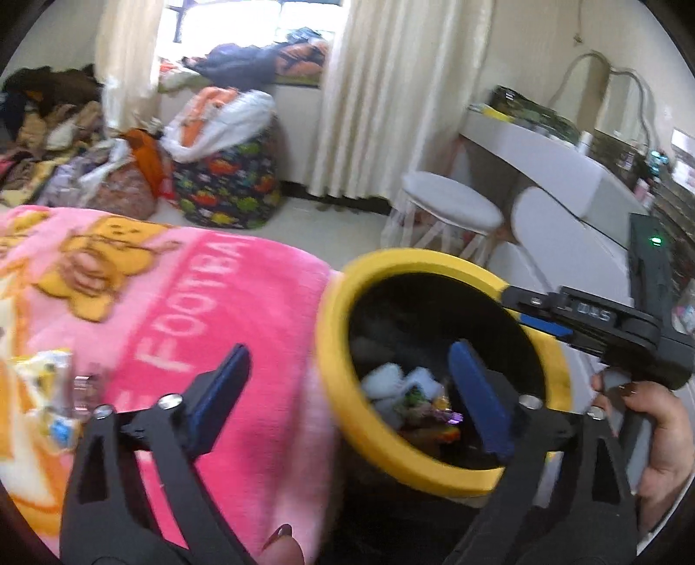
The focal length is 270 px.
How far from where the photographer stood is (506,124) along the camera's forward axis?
725 millimetres

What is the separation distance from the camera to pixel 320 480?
0.152m

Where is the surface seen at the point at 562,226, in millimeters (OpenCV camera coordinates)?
(518, -120, 481)

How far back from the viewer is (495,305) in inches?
12.03

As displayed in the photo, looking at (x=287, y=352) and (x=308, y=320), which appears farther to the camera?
(x=308, y=320)

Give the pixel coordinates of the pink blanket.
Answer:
(243,313)

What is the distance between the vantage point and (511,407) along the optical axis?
6.7 cm

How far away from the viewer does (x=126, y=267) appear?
228 mm

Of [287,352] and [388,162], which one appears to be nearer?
[287,352]

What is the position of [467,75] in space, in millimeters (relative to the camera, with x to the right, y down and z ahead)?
(562, -943, 896)

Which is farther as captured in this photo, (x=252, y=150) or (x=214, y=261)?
(x=252, y=150)

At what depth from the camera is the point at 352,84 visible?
3.104 feet

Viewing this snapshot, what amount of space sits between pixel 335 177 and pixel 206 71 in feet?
3.257

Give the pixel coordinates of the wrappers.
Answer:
(48, 391)

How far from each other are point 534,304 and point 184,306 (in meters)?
0.298

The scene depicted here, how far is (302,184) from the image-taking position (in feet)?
4.331

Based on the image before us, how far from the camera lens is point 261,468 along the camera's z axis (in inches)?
5.32

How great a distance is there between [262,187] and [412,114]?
77.0 centimetres

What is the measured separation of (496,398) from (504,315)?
0.271 metres

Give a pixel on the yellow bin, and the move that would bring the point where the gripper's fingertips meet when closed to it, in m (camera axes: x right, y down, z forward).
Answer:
(335, 348), offset (-0.009, 0.017, 0.057)
